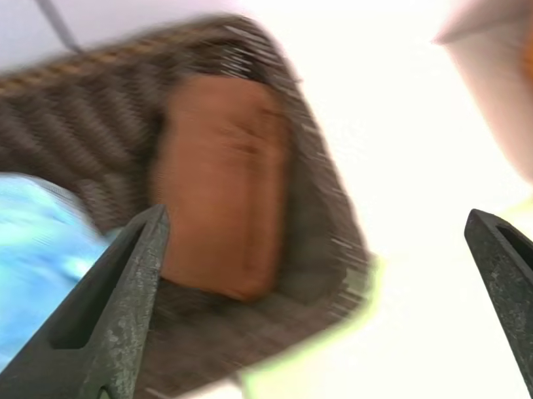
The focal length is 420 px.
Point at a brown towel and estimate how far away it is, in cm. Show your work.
Position in the image: (223, 146)
Edge pixels: (211, 291), (228, 78)
Span in pixels = sqrt((228 - 211)^2 + (291 - 78)^2) = 214 px
Actual span ≈ 12.5 cm
Distance = focal length * actual span / span in pixels = 420 * 12.5 / 214 = 24.5 cm
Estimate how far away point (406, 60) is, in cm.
38.6
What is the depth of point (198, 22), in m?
0.244
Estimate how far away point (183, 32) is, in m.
0.242
